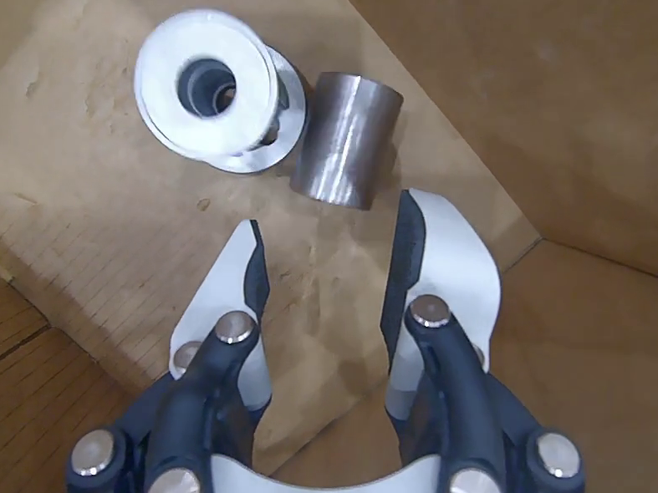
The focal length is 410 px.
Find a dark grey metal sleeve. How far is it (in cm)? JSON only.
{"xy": [344, 141], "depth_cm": 16.3}
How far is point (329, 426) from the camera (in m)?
0.217
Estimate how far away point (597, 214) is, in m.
0.149
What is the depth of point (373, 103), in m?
0.160
